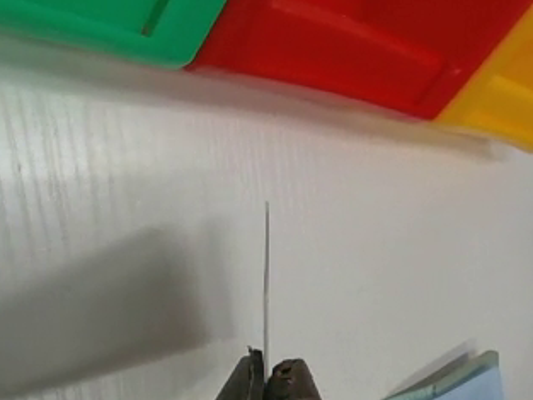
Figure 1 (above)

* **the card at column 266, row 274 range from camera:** 24 cm
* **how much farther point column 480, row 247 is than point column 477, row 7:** 11 cm
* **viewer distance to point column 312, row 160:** 27 cm
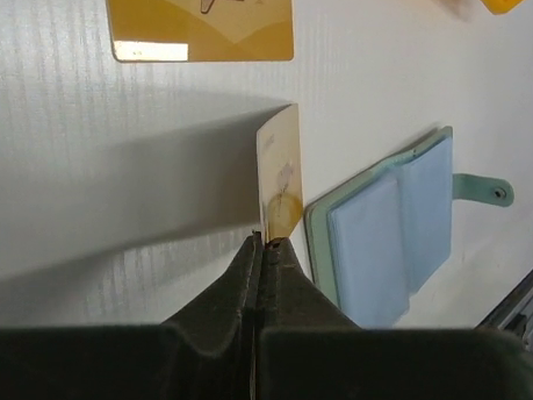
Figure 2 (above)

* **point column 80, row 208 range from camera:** 14 cm
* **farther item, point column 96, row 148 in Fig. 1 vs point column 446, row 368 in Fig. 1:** Point column 446, row 368 in Fig. 1
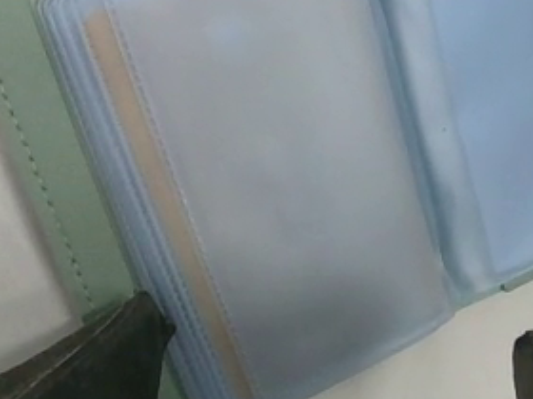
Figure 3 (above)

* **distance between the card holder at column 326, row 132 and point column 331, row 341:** 5 cm
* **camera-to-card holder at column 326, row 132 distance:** 16 cm
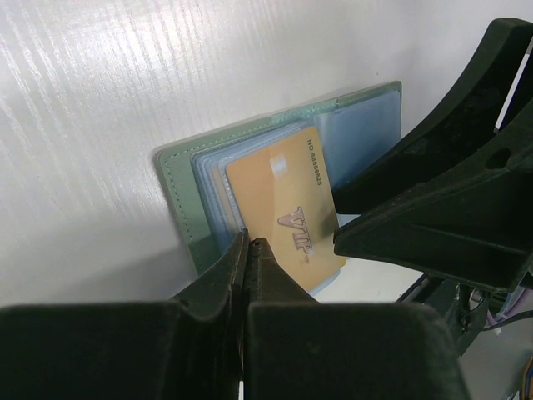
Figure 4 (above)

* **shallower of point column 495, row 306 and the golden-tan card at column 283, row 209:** The golden-tan card at column 283, row 209
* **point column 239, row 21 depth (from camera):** 14 cm
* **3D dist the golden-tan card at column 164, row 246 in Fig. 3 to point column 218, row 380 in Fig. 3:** 3 cm
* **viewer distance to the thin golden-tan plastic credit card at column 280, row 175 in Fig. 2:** 19 cm
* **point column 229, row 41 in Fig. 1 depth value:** 19 cm
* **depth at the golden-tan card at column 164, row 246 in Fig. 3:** 16 cm
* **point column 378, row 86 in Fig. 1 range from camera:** 24 cm
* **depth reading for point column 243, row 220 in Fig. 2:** 19 cm
